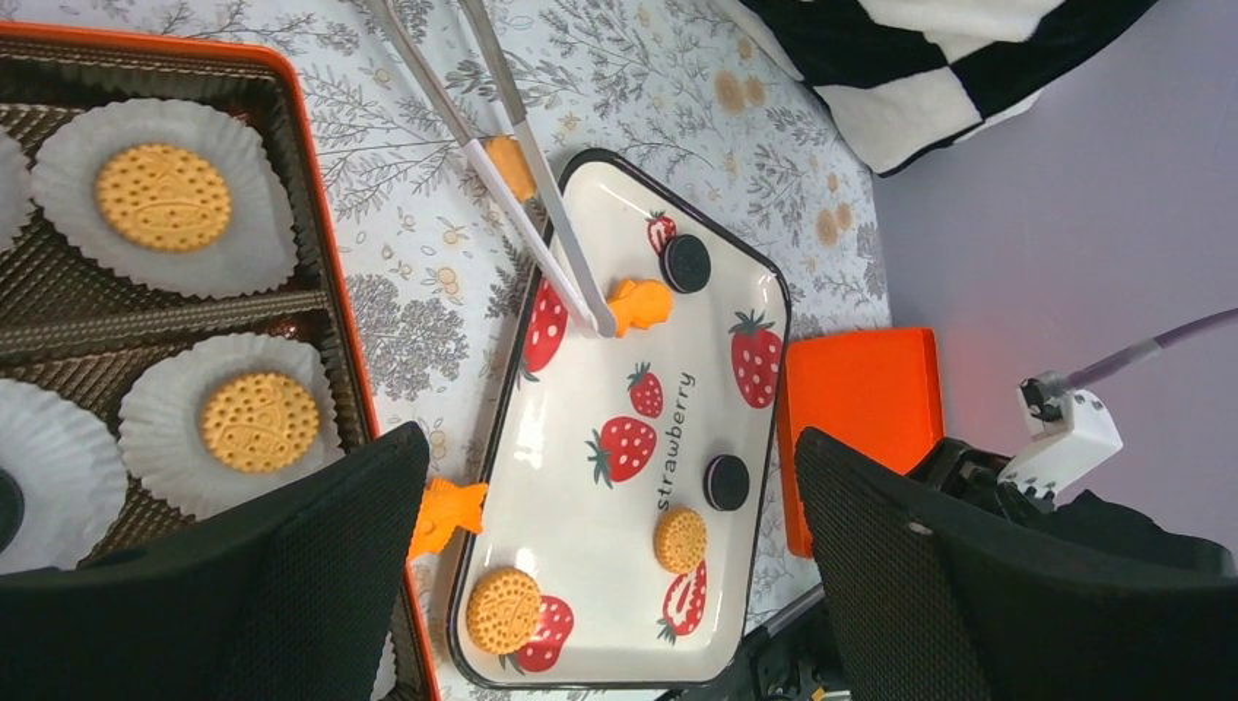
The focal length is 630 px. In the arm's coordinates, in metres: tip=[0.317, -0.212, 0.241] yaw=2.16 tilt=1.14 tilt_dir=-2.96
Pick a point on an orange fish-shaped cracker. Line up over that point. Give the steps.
Orange fish-shaped cracker: pixel (643, 300)
Spot straight below the gripper: (332, 431)
Offset right in the image: about 0.205 m
Offset up in the image: about 0.094 m
Image right, in the arm's axes = (cos(yaw), sin(yaw)) = (cos(2.16), sin(2.16)) = (-0.556, 0.831)
Image up, in the arm's axes = (-sin(yaw), cos(yaw)) = (-0.831, -0.556)
Move = offset right * image right + offset up * image up = 0.205 * (-0.556, 0.831) + 0.094 * (-0.831, -0.556) = (-0.192, 0.118) m
New position = tip + move = (0.317, -0.212) + (-0.192, 0.118) = (0.125, -0.094) m
Length of the move = sqrt((-0.192)^2 + 0.118^2) = 0.225 m
Lined up before moving (within 0.02 m)? 0.225 >= 0.02, so no
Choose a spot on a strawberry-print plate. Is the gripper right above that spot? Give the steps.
Strawberry-print plate: pixel (629, 408)
Spot straight below the gripper: (332, 431)
Offset right in the image: about 0.212 m
Offset up in the image: about 0.018 m
Image right, in the arm's axes = (cos(yaw), sin(yaw)) = (cos(2.16), sin(2.16)) = (-0.556, 0.831)
Image up, in the arm's axes = (-sin(yaw), cos(yaw)) = (-0.831, -0.556)
Move = offset right * image right + offset up * image up = 0.212 * (-0.556, 0.831) + 0.018 * (-0.831, -0.556) = (-0.133, 0.166) m
New position = tip + move = (0.317, -0.212) + (-0.133, 0.166) = (0.184, -0.046) m
Length of the move = sqrt((-0.133)^2 + 0.166^2) = 0.213 m
Lined up (within 0.02 m)? 0.213 >= 0.02, so no
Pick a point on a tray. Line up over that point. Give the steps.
Tray: pixel (92, 327)
Spot straight below the gripper: (332, 431)
Offset right in the image: about -0.095 m
Offset up in the image: about 0.038 m
Image right, in the arm's axes = (cos(yaw), sin(yaw)) = (cos(2.16), sin(2.16)) = (-0.556, 0.831)
Image up, in the arm's axes = (-sin(yaw), cos(yaw)) = (-0.831, -0.556)
Move = offset right * image right + offset up * image up = -0.095 * (-0.556, 0.831) + 0.038 * (-0.831, -0.556) = (0.021, -0.100) m
New position = tip + move = (0.317, -0.212) + (0.021, -0.100) = (0.338, -0.312) m
Length of the move = sqrt(0.021^2 + (-0.100)^2) = 0.102 m
Lined up before moving (within 0.02 m)? 0.102 >= 0.02, so no
